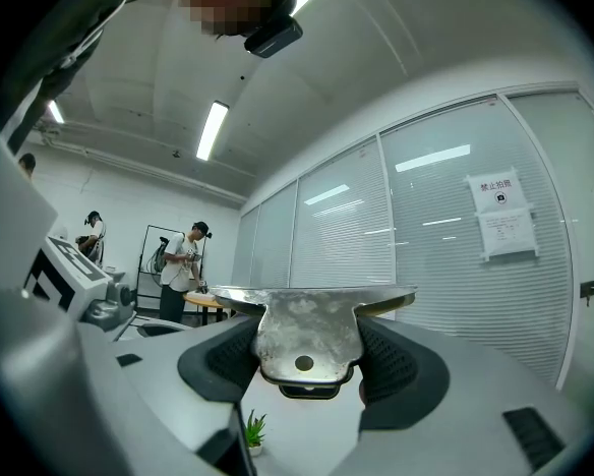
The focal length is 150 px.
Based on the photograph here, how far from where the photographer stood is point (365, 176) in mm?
1190

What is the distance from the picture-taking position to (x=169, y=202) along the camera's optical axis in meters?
2.91

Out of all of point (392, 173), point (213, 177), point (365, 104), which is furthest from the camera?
point (213, 177)

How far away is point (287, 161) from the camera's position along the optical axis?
242.7cm

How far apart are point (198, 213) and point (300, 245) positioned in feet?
9.62

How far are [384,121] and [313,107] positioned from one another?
1.50 metres

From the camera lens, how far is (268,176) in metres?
2.92

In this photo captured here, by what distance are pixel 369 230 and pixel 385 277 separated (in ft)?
1.19

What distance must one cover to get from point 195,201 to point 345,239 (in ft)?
11.80

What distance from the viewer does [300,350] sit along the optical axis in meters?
0.07

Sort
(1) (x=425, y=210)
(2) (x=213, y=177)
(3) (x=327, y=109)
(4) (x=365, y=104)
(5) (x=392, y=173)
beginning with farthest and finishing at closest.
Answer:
(2) (x=213, y=177) → (3) (x=327, y=109) → (4) (x=365, y=104) → (5) (x=392, y=173) → (1) (x=425, y=210)

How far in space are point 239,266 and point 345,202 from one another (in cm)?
261.0

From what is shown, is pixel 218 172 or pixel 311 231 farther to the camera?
pixel 218 172

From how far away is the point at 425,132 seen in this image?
0.81 meters

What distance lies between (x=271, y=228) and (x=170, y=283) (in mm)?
1587

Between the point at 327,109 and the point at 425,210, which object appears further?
the point at 327,109

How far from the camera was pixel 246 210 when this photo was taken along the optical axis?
345.8 centimetres

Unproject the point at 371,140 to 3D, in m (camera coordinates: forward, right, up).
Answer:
(1.196, 0.676, 0.907)

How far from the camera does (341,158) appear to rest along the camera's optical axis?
146.8 centimetres

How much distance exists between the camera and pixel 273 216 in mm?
2369

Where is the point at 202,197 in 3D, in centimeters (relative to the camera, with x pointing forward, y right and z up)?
(341.6, -229.6, 98.2)

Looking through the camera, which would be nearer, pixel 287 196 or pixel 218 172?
pixel 287 196

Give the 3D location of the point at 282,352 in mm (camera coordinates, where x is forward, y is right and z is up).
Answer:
(70, -9, -60)
